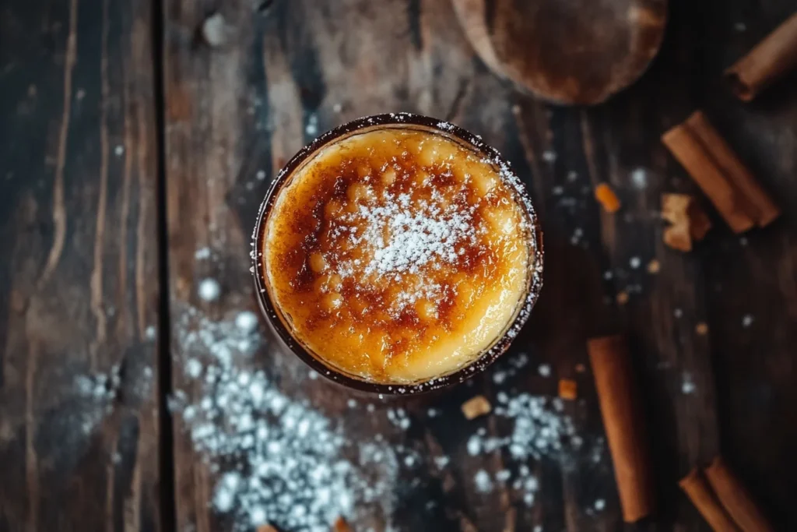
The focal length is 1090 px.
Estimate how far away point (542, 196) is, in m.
0.393
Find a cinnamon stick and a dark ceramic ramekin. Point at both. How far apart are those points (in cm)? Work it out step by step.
Cinnamon stick: pixel (623, 425), depth ≈ 38.0 cm
Dark ceramic ramekin: pixel (467, 143), depth ≈ 34.6 cm
Difference across the image ≈ 11.0 cm
Depth difference = 38.0 − 34.6 = 3.4 cm
Total distance = √(difference across the image² + depth difference²) = √(11.0² + 3.4²) = 11.5 cm
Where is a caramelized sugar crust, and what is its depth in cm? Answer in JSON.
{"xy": [397, 255], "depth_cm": 34.1}
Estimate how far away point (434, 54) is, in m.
0.396
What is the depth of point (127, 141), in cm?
39.4
